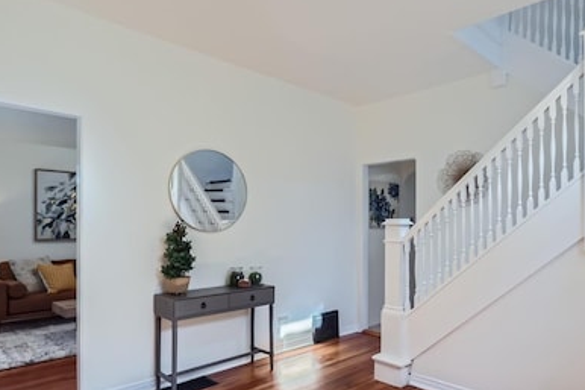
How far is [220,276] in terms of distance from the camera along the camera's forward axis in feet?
12.5

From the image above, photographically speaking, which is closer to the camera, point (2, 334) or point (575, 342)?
point (575, 342)

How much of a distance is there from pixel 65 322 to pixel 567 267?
595cm

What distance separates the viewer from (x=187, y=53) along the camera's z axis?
376 centimetres

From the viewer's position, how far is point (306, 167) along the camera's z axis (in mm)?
4551

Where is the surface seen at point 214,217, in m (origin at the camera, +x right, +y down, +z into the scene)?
(-0.66, 0.22, 3.82)

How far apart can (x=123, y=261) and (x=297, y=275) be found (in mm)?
1727

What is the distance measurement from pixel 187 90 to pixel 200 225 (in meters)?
1.14

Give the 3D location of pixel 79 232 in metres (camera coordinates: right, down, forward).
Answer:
(-1.46, 0.29, 3.15)

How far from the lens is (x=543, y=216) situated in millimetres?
2464

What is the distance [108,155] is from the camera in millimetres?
3302

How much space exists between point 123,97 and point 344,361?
9.57 ft

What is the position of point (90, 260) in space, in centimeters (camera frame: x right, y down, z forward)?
(-140, 48, 316)

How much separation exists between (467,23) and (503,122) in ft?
3.75

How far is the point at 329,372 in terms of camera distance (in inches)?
139

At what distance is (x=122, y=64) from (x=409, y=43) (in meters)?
2.24

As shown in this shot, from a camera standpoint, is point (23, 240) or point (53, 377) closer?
point (53, 377)

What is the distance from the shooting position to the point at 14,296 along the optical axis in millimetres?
5483

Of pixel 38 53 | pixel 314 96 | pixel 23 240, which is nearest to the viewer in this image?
pixel 38 53

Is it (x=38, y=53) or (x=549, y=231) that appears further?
(x=38, y=53)

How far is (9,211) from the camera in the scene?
628 cm

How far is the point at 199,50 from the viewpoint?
12.4 feet

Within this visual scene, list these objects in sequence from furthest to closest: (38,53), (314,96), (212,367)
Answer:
(314,96) → (212,367) → (38,53)
